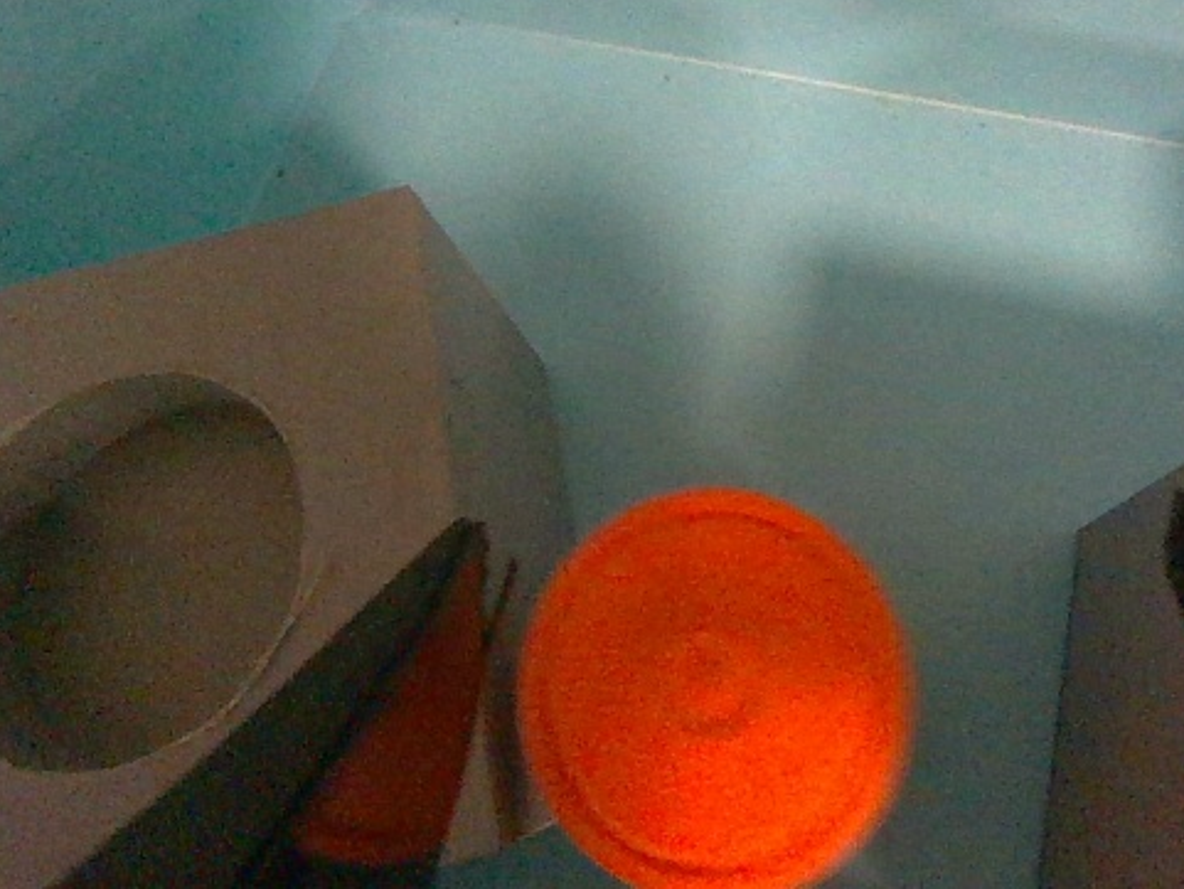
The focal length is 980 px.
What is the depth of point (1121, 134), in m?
0.24
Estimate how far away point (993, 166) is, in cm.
23.7
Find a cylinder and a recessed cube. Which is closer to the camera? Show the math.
Cylinder: at (712, 675), depth ≈ 11.0 cm
Recessed cube: at (168, 496), depth ≈ 13.7 cm
Depths: 11.0 < 13.7
Closer: cylinder
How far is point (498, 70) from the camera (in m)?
0.26
